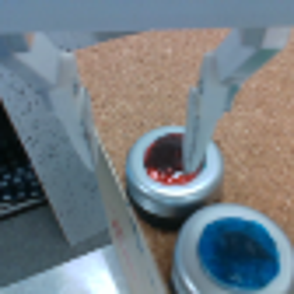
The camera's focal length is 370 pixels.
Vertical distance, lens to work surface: 0.232 m.
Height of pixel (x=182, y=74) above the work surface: 0.000 m.
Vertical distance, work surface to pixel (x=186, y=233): 0.038 m.
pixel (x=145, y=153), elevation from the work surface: 0.039 m.
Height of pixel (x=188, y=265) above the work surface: 0.037 m.
